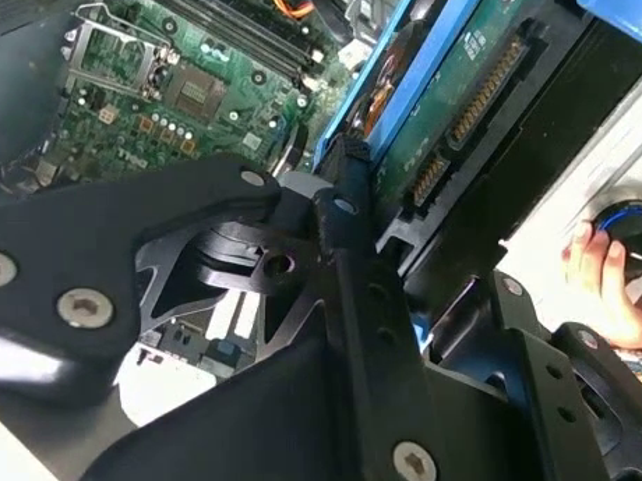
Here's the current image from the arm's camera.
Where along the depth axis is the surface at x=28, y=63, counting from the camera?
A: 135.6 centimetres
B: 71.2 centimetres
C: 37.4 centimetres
C

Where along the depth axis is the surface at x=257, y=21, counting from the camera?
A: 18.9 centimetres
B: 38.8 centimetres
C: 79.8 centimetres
B

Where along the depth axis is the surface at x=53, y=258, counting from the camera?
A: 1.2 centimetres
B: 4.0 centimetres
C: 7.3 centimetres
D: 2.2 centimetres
C

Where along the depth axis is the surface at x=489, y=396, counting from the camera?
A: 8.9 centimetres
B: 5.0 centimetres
A

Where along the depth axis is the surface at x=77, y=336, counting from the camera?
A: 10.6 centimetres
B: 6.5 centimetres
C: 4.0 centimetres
B

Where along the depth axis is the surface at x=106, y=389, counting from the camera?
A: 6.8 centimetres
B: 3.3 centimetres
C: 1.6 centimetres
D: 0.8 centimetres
A

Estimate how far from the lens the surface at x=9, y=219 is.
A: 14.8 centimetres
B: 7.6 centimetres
B

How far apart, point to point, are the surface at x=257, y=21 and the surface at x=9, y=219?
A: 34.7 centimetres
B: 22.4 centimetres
A

